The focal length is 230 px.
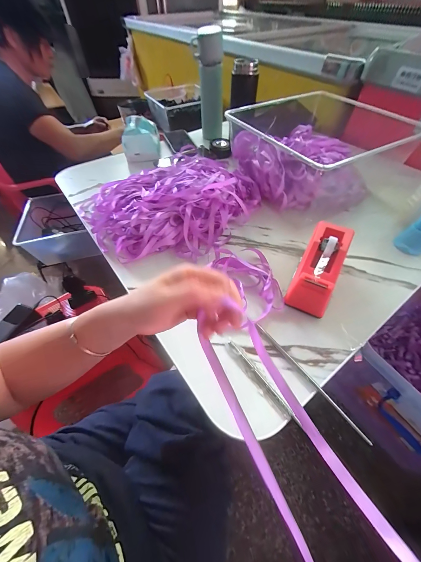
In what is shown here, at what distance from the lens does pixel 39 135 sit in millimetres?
861

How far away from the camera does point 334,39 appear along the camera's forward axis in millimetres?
1305

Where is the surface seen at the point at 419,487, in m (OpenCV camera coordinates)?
(0.731, 0.722, 0.811)

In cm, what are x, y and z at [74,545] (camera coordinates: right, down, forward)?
(-9.9, 19.3, 16.9)

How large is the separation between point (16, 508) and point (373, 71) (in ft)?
3.346

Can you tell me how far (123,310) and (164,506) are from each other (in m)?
0.283

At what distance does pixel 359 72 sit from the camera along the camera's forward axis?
66.0 cm

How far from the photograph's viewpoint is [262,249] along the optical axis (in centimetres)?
45.3

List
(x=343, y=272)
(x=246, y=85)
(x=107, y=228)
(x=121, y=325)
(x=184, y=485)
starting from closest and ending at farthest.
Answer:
(x=121, y=325) → (x=184, y=485) → (x=343, y=272) → (x=107, y=228) → (x=246, y=85)

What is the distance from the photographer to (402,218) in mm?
496

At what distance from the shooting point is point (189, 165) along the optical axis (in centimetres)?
54.6

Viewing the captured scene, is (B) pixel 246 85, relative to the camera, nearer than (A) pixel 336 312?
No

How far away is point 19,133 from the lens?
98.3 cm

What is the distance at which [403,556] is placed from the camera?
0.454 feet

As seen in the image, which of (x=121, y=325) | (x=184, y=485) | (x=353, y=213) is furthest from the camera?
(x=353, y=213)

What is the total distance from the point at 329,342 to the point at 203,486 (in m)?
0.266

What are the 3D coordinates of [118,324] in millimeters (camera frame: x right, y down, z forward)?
(-90, 42, 227)

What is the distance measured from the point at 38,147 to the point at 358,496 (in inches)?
56.37

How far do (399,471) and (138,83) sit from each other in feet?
9.239

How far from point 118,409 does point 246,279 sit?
34.7 centimetres

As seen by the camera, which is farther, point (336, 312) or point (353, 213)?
point (353, 213)

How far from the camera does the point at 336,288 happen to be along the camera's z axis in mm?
388
